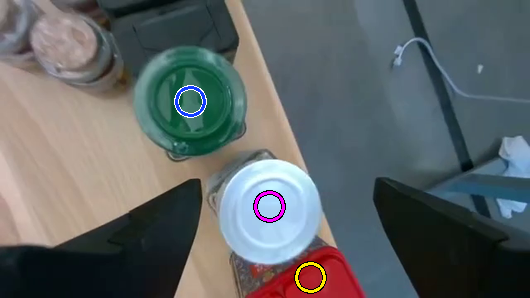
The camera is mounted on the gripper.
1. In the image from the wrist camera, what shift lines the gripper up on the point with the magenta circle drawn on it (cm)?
Left: 0.8 cm / down: 0.8 cm.
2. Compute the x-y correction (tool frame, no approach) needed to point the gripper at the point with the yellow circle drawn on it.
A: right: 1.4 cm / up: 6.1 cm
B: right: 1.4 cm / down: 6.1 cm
B
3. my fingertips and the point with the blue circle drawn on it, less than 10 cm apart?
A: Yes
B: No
A
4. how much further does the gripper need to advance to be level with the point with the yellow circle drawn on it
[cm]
1.4 cm.
